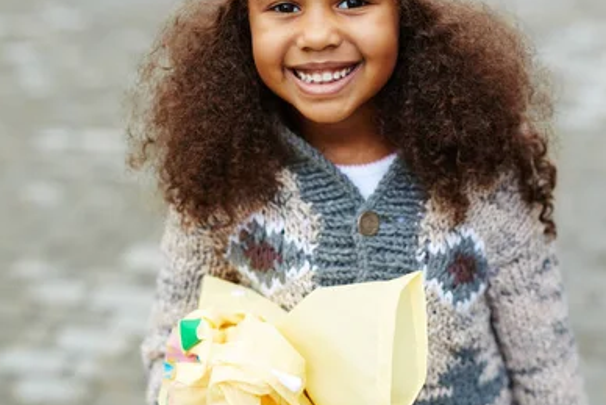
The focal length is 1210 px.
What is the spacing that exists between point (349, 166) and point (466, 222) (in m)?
0.21

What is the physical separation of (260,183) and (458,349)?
0.41m

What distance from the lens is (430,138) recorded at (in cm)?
188

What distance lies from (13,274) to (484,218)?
305 centimetres

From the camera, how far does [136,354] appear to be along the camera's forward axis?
414 cm

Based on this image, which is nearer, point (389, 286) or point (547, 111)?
point (389, 286)

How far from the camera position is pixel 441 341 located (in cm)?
192

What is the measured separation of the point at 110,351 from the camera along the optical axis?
4181mm

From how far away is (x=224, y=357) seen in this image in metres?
1.66

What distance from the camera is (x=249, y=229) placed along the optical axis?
6.36 feet

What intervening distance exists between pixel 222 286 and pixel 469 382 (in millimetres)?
436

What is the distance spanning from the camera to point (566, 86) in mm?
6006

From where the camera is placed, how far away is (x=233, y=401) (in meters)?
1.65

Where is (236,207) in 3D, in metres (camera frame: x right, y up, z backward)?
(-0.11, -0.01, -1.93)

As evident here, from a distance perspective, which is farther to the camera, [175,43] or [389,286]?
[175,43]

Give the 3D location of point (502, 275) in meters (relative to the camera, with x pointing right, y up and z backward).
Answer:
(0.33, -0.12, -1.97)

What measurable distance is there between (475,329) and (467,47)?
45cm

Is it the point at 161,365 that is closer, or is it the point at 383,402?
the point at 383,402

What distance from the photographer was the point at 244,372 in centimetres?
163

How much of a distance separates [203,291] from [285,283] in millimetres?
128

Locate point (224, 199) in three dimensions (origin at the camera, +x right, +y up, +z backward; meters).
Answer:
(-0.13, 0.01, -1.93)
